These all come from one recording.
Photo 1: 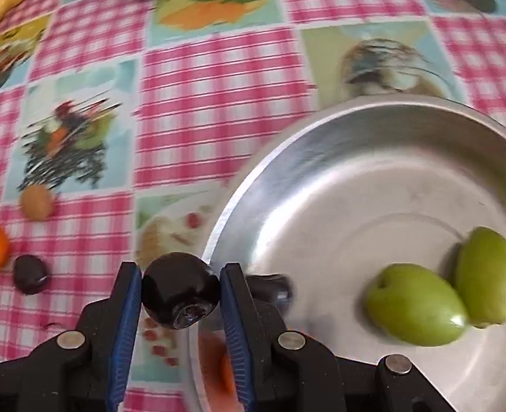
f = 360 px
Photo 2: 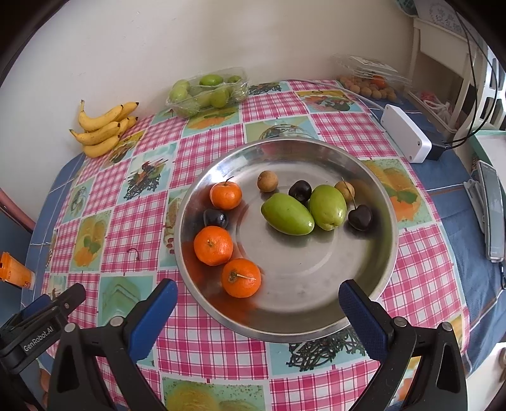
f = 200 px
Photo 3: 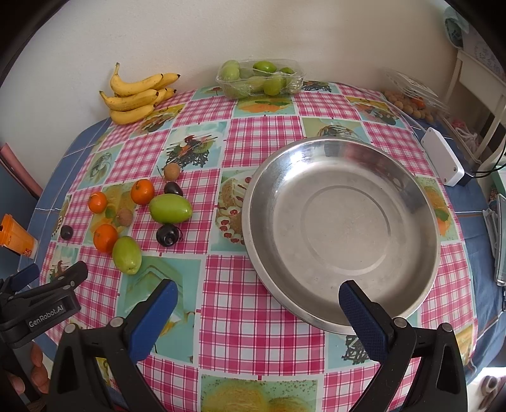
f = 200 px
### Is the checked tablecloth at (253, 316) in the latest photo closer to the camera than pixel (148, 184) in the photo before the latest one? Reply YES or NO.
YES

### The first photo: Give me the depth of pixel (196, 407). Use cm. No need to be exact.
15

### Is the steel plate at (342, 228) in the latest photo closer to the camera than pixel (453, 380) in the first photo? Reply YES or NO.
NO

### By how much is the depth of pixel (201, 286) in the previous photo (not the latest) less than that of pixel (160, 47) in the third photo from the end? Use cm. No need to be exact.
10

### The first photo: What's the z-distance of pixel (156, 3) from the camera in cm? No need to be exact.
30

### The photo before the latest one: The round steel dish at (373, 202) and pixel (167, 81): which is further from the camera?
pixel (167, 81)

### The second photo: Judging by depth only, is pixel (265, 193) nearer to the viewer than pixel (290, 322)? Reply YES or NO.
NO

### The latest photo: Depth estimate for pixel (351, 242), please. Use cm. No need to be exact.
20

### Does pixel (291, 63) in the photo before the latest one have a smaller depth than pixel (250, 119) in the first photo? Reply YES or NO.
NO

